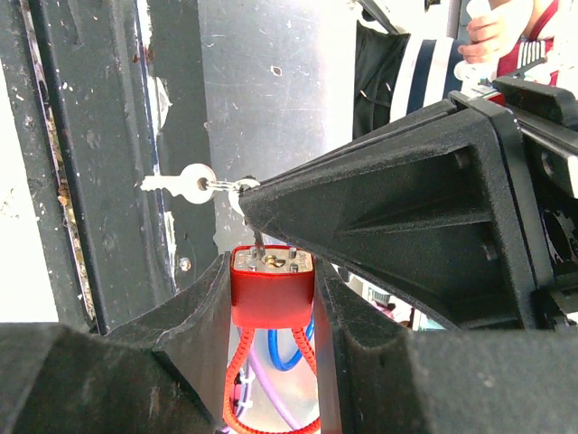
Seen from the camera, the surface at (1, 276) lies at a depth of 0.18 meters.
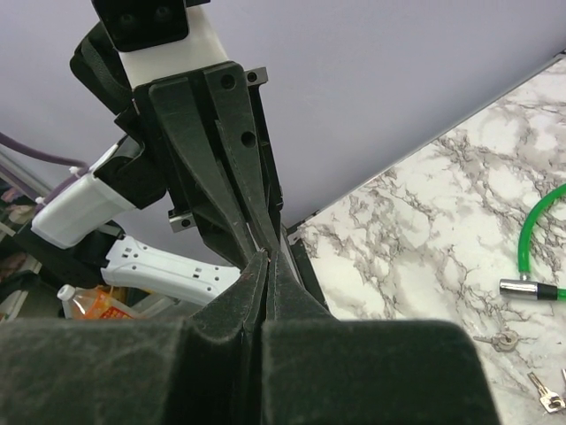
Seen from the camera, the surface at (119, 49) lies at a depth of 0.19 meters.
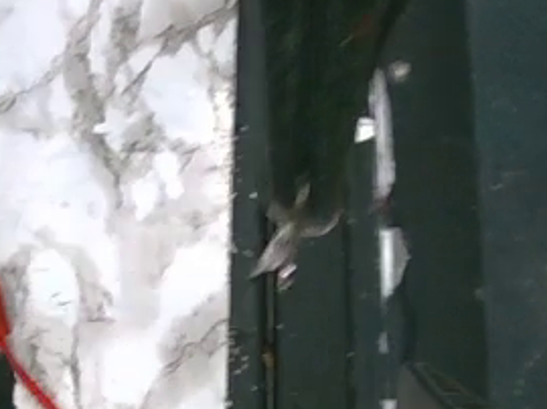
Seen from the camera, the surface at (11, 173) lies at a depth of 0.41 meters.
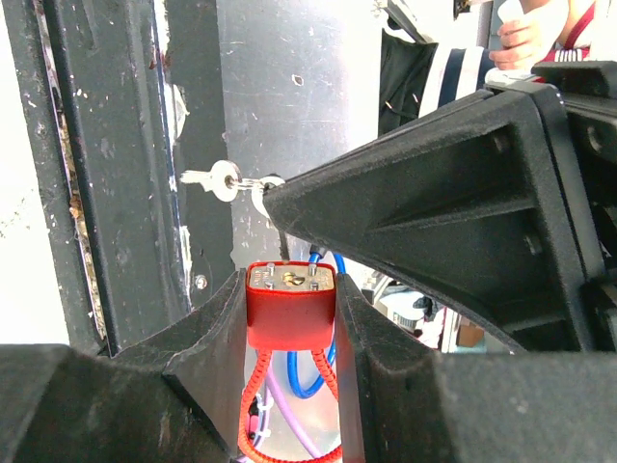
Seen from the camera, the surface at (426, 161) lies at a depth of 0.10 meters.
